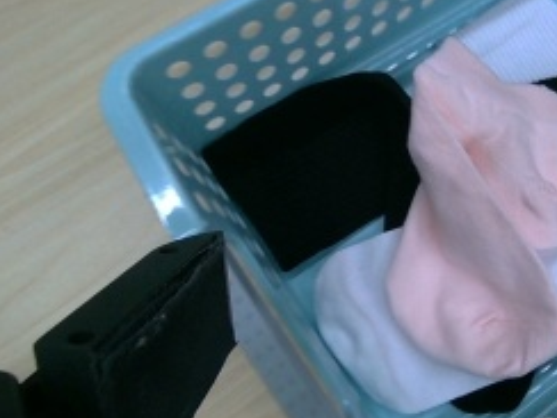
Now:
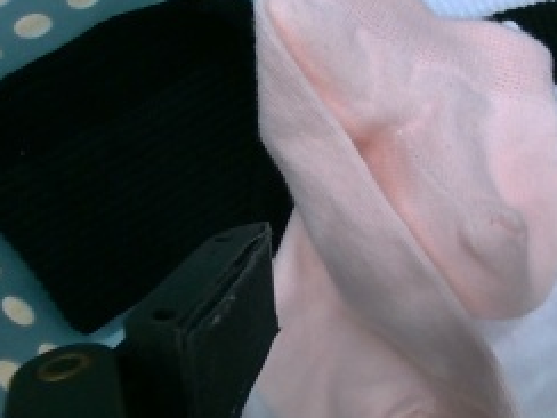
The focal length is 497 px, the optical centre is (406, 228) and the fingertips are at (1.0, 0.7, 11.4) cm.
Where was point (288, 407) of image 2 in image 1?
[410, 318]
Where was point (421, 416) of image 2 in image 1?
[496, 322]
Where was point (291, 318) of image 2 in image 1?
[413, 261]
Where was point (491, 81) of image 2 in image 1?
[535, 116]
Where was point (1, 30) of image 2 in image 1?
[259, 92]
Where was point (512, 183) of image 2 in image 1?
[550, 170]
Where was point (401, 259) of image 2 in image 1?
[489, 210]
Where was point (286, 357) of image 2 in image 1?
[409, 287]
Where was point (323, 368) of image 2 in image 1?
[432, 294]
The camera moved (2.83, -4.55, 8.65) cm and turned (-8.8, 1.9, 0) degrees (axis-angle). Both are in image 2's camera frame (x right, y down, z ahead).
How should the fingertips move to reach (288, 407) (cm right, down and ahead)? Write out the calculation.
In image 1: (410, 318)
Lens distortion: small
Corrected for the turn = (410, 318) rotated by (8.8, -1.9, 0) degrees = (394, 241)
Shift in y = 241 - 407 = -166 px
Pixels from centre = 241 - 228 = 13 px
Depth = (focal length * move down - pixels from centre * move ahead) / shift = (497 * (-4.55) - 13 * 8.65) / (-166) = (-2261.35 - 112.45) / (-166) = -2373.8 / (-166) = 14.3 cm
Right of the camera = (x - centre x) * depth / focal length = (288 - 406) * 14.3 / 497 = -3.4 cm
Down from the camera = (y - centre y) * depth / focal length = (407 - 228) * 14.3 / 497 = 5.2 cm
From the fingertips = (right, down, depth) - fingertips = (-3.4, 5.2, 14.3) - (1.0, 0.7, 11.4) = (-4.4, 4.5, 2.9) cm
Between the fingers? no
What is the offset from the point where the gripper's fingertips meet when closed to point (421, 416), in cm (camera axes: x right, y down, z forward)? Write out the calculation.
In image 1: (496, 322)
Lens distortion: small
Corrected for the turn = (496, 322) rotated by (8.8, -1.9, 0) degrees = (478, 244)
Shift in y = 244 - 416 = -172 px
Pixels from centre = 244 - 228 = 16 px
Depth = (focal length * move down - pixels from centre * move ahead) / shift = (497 * (-4.55) - 16 * 8.65) / (-172) = (-2261.35 - 138.4) / (-172) = -2399.75 / (-172) = 14.0 cm
Right of the camera = (x - centre x) * depth / focal length = (421 - 406) * 14.0 / 497 = 0.4 cm
Down from the camera = (y - centre y) * depth / focal length = (416 - 228) * 14.0 / 497 = 5.3 cm
From the fingertips = (right, down, depth) - fingertips = (0.4, 5.3, 14.0) - (1.0, 0.7, 11.4) = (-0.6, 4.6, 2.6) cm
Between the fingers? no
